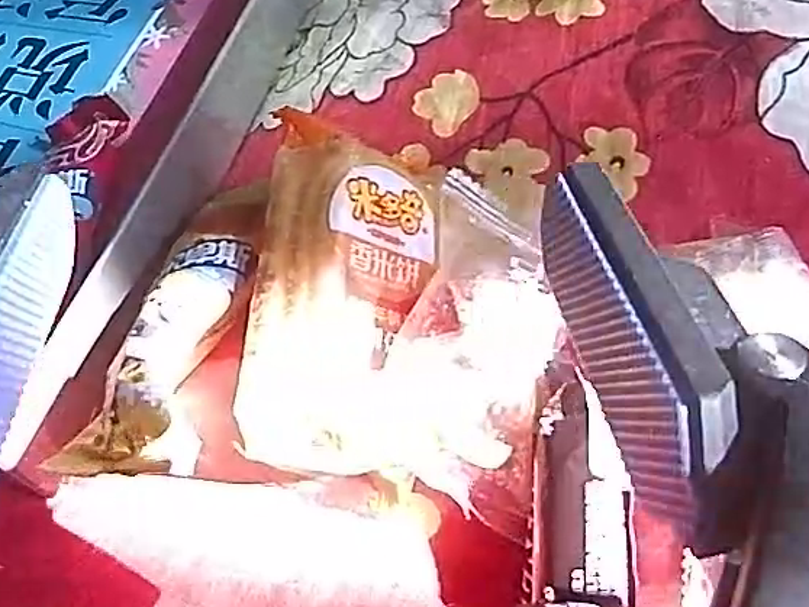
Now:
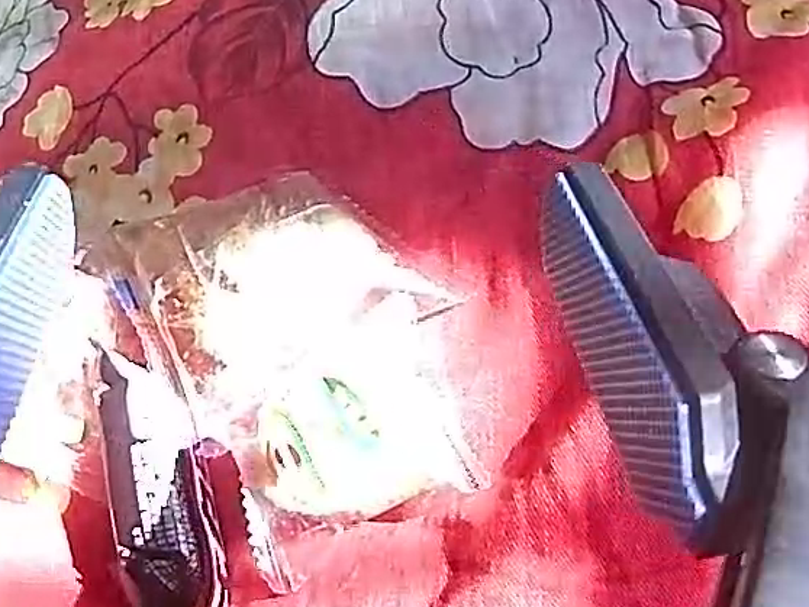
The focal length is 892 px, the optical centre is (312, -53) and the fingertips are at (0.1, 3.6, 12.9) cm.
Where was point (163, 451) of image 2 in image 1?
[611, 490]
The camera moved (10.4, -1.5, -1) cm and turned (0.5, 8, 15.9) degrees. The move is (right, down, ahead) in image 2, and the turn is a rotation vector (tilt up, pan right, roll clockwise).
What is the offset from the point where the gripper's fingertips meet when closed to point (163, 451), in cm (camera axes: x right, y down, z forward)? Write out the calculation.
In image 1: (611, 490)
Lens distortion: too large to triangulate
Estimated depth ≈ 17.3 cm
Right of the camera ≈ -3.3 cm
Down from the camera ≈ 11.2 cm
From the fingertips = (right, down, depth) − fingertips = (-3.3, 11.2, 17.3) − (0.1, 3.6, 12.9) = (-3.4, 7.6, 4.4) cm
Is that point where the fingertips would close? no
